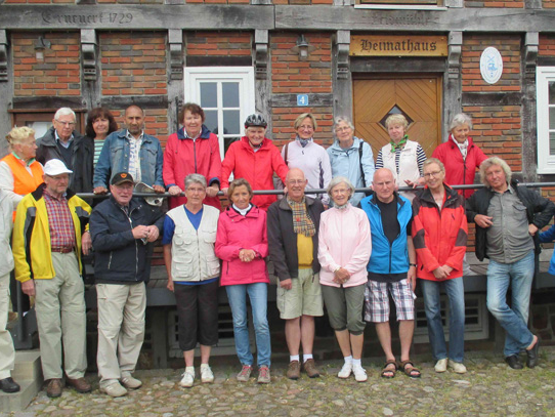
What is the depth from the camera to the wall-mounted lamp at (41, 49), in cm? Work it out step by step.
Edge pixels: (42, 34), (42, 60)
Physical span across the view ~ 31.3 cm
Span in pixels = 60 - 34 = 26 px
Focal length ~ 560 px
Depth = focal length * physical span / span in pixels = 560 * 31.3 / 26 = 674.2 cm
